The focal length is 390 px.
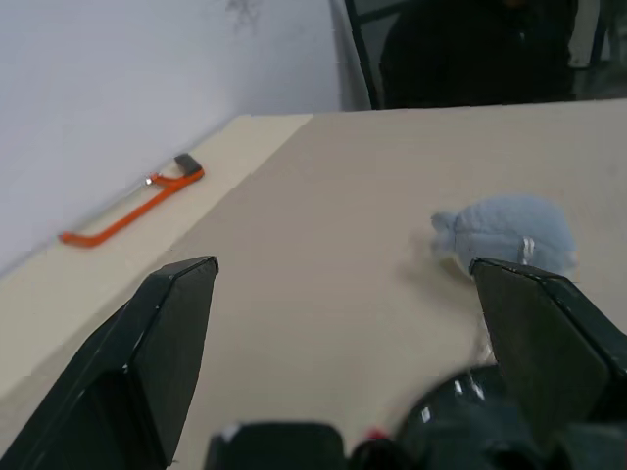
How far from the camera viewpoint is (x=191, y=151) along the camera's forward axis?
0.78 meters

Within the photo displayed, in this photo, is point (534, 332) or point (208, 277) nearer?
point (534, 332)

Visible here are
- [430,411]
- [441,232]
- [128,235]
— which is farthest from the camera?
[128,235]

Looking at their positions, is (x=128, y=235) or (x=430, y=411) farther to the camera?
(x=128, y=235)

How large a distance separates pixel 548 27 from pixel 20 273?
1.14 metres

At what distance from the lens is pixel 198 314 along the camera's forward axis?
89 millimetres

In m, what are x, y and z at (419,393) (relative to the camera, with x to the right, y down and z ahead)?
(0.071, 0.103, 0.256)

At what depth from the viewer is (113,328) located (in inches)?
2.56

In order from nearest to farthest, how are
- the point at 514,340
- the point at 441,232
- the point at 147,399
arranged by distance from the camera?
the point at 147,399 < the point at 514,340 < the point at 441,232

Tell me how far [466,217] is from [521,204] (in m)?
0.04

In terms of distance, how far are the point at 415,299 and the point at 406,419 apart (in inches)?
4.27

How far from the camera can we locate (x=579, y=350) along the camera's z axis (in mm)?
65

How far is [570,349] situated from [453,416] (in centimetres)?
18.6

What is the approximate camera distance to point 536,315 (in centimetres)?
7.6

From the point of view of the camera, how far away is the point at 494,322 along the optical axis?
93mm

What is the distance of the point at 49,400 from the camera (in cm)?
5.6

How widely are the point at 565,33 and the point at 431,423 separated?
3.418 feet

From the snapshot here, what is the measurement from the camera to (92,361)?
0.06 m

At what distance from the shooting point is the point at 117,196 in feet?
2.17

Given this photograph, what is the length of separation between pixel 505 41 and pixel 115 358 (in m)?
1.04

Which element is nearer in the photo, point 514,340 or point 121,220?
point 514,340

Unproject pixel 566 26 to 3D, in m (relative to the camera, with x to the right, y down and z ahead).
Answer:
(0.597, -0.499, 0.895)

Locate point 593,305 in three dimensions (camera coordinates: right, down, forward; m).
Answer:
(0.051, 0.012, 0.069)
